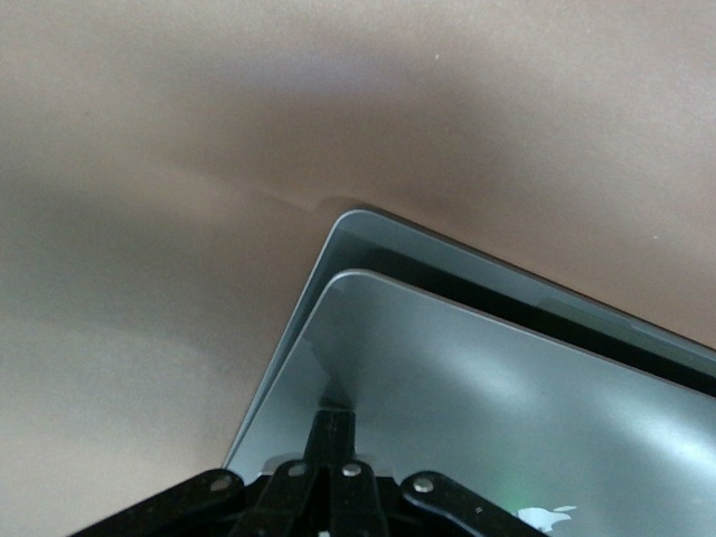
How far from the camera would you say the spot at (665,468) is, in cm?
roughly 20.1 centimeters

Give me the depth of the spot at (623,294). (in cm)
roughly 17.2 centimeters

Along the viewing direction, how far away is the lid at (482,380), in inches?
roughly 6.7 inches

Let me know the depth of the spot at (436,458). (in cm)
roughly 19.6 centimeters

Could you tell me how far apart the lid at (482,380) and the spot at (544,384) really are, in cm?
roughly 2.5 centimeters

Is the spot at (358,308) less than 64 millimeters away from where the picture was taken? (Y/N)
N

